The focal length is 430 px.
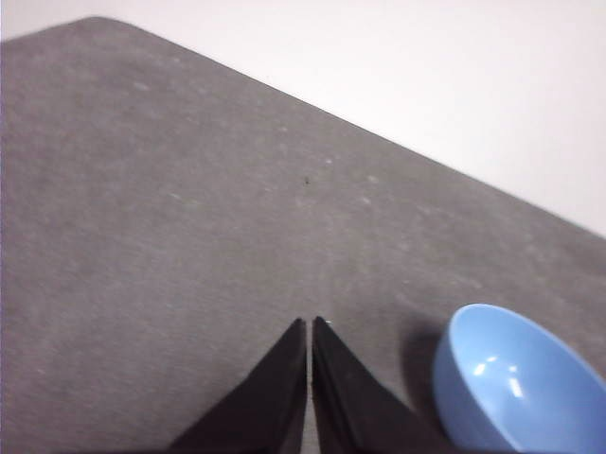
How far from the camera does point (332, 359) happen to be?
0.311 ft

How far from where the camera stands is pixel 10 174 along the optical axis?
0.954 ft

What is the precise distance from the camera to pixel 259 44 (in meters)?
0.65

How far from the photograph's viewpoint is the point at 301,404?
10.7 centimetres

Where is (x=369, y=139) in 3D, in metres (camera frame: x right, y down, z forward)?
(0.096, -0.142, 0.690)

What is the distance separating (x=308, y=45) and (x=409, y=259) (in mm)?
387

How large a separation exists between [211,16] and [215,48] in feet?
0.14

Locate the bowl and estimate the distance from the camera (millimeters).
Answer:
(520, 377), 320 millimeters

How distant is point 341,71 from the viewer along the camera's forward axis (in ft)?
2.19

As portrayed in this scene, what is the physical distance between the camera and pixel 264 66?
0.66 m

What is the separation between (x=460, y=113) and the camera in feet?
2.33

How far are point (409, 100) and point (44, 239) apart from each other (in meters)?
0.58

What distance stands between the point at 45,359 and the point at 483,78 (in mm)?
687

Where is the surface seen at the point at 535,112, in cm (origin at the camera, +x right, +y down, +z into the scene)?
(37.0, -19.0, 71.0)

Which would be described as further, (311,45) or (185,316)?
(311,45)

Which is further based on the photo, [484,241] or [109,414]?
[484,241]

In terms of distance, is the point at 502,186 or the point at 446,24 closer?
the point at 446,24

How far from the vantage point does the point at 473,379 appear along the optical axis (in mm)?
312
